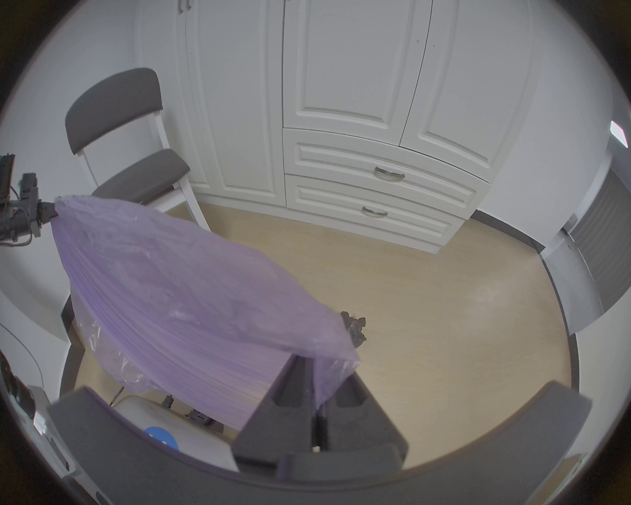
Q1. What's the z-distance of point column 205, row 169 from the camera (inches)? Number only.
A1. 28

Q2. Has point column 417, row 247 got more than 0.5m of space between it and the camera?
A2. yes

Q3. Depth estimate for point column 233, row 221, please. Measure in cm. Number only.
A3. 84

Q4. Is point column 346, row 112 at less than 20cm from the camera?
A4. no

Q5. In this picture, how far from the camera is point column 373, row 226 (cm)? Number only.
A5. 75

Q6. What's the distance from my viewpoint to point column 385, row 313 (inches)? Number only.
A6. 23

